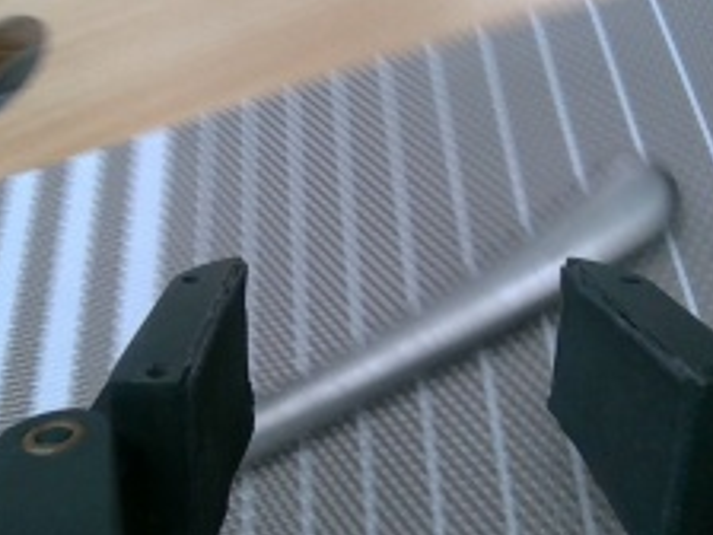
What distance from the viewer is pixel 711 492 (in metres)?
0.072

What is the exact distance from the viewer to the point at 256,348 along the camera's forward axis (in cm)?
15.3

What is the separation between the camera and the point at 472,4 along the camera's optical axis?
6.95 inches

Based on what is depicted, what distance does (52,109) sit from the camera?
8.56 inches

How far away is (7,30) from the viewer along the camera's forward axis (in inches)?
10.01

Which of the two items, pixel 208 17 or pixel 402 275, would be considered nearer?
pixel 402 275

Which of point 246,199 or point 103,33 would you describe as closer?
point 246,199

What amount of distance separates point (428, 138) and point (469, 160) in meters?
0.012

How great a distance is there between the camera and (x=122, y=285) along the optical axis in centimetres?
17.4

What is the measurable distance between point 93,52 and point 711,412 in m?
0.213

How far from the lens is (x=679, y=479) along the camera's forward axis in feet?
0.236

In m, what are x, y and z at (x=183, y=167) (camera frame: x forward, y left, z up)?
(0.186, 0.047, 0.027)

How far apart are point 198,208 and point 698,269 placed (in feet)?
0.379

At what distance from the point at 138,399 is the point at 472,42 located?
13.2 centimetres

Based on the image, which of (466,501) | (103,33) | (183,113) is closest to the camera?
(466,501)

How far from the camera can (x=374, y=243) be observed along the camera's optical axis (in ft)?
0.509

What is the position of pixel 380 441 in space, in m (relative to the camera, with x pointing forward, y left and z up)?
(0.135, -0.005, -0.034)

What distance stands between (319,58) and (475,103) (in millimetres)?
48

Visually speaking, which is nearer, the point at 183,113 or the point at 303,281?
the point at 303,281

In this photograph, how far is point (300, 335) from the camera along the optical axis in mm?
151

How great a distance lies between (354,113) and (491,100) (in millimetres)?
34

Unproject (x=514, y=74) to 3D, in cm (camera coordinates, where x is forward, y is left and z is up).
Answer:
(16.3, -3.7, 4.5)

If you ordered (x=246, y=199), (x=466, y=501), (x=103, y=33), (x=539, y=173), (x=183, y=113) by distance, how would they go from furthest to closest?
(x=103, y=33)
(x=183, y=113)
(x=246, y=199)
(x=539, y=173)
(x=466, y=501)
